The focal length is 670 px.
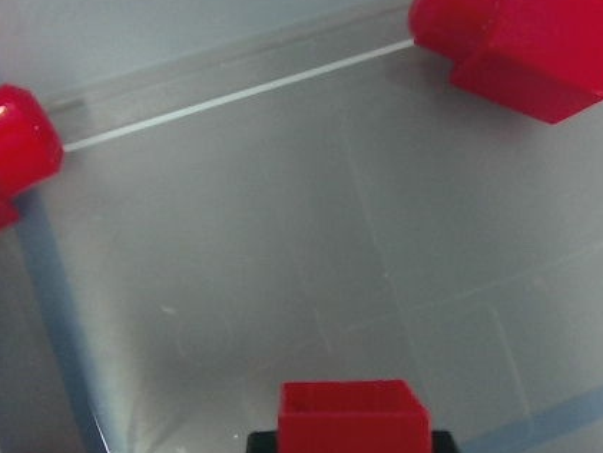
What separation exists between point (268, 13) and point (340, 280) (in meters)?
0.086

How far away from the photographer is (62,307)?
0.632ft

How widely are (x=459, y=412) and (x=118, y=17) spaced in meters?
0.159

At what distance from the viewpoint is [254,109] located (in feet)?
0.665

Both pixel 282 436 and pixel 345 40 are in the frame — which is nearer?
pixel 282 436

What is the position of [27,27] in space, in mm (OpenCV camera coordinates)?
(-81, -59, 198)

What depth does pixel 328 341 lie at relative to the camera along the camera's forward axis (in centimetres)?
20.1

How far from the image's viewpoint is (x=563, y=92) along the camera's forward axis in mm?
189

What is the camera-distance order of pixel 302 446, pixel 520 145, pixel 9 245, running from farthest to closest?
pixel 520 145 → pixel 9 245 → pixel 302 446

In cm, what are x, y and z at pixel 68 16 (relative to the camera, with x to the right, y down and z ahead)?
(-6.9, -6.2, 19.9)

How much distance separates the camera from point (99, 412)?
193 mm

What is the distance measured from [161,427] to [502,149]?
0.135 metres

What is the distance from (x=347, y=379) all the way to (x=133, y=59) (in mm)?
116

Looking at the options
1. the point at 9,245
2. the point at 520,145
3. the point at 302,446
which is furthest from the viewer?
the point at 520,145

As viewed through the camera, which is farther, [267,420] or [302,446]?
[267,420]

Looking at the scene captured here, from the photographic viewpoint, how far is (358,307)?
0.203 meters

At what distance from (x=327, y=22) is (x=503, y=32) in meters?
0.057

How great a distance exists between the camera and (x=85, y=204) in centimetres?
19.5

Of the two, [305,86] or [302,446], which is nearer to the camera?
[302,446]

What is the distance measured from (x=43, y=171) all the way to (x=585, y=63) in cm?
14.8

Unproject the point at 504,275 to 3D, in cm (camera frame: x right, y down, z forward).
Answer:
(6.4, 1.6, 21.1)

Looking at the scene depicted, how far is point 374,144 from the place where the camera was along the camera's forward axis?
0.206m

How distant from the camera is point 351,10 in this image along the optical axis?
0.213 metres
